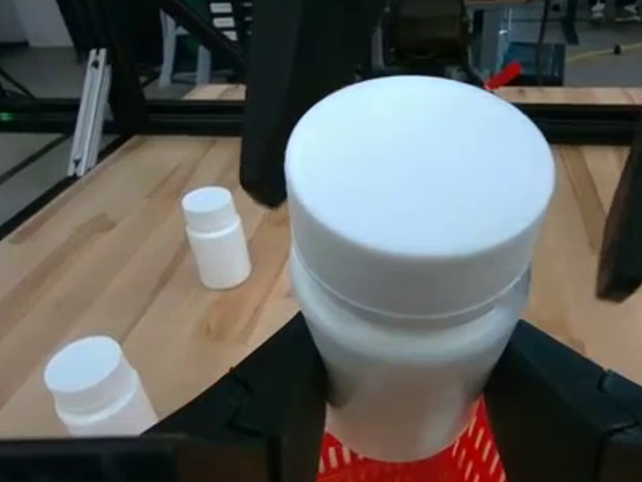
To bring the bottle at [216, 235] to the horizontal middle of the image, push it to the right.
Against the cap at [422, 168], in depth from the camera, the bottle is farther.
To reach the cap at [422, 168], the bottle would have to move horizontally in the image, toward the right.
